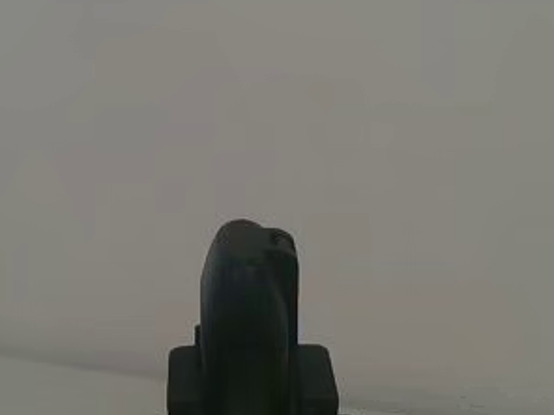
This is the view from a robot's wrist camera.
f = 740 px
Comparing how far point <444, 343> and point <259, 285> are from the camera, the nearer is point <259, 285>.
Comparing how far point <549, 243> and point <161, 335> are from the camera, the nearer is point <549, 243>.
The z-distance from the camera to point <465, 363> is 61.6 cm.
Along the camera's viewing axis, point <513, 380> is 61.0 cm out.
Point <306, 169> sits 59.6 cm from the camera.
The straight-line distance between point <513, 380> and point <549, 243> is 12.1 cm.
